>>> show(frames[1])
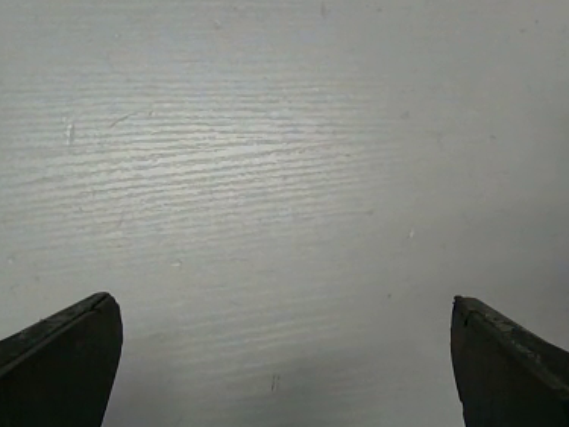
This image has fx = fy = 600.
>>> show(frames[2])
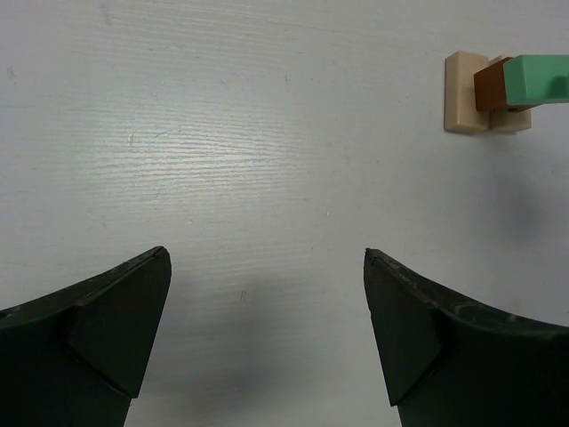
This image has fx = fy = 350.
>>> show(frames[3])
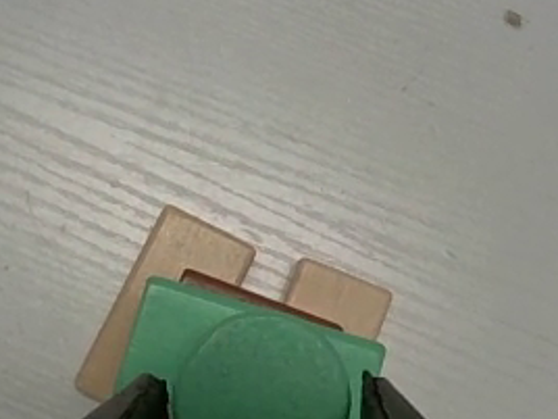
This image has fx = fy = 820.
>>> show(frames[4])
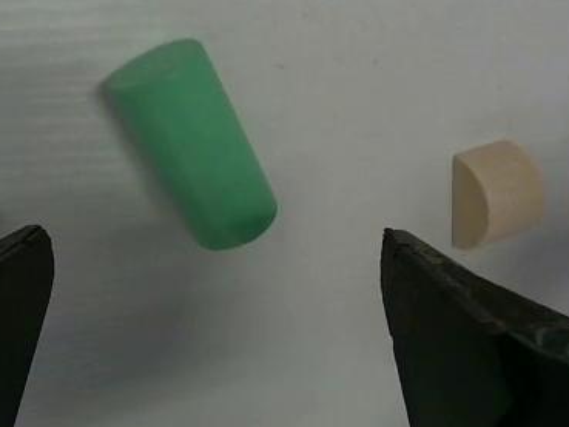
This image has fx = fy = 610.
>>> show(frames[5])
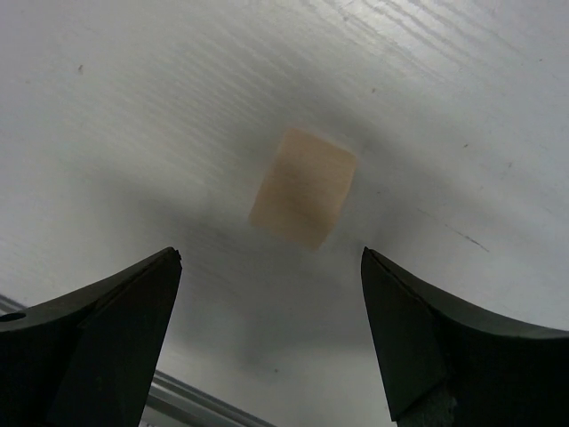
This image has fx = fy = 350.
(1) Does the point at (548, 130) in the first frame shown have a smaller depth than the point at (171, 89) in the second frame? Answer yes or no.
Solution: no
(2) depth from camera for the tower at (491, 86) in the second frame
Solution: roughly 25.6 cm
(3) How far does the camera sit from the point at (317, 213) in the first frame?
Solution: roughly 24.0 cm
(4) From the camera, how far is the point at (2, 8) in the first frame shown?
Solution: roughly 22.6 cm
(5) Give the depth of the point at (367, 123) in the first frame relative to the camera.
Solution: roughly 24.7 cm
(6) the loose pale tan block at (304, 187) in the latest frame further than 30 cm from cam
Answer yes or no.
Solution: no
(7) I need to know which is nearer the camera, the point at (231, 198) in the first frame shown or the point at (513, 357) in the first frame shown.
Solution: the point at (513, 357) in the first frame shown
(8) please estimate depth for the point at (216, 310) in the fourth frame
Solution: roughly 22.6 cm
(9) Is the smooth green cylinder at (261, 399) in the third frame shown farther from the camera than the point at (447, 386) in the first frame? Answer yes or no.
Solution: no
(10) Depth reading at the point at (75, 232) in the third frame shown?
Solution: roughly 24.9 cm
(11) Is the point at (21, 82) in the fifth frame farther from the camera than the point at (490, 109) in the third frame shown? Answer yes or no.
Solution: no
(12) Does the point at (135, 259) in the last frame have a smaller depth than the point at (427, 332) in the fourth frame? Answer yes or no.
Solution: no
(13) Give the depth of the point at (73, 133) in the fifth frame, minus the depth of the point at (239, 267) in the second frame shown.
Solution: -9.0 cm
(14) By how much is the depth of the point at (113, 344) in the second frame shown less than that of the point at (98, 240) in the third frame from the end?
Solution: 15.0 cm
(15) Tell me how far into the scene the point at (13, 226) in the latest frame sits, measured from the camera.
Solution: roughly 16.4 cm
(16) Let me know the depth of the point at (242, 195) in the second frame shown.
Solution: roughly 23.4 cm
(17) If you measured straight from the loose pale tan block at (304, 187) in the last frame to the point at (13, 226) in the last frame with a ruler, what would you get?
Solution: roughly 14.4 cm
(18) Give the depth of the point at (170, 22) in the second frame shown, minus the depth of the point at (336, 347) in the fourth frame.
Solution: -3.9 cm
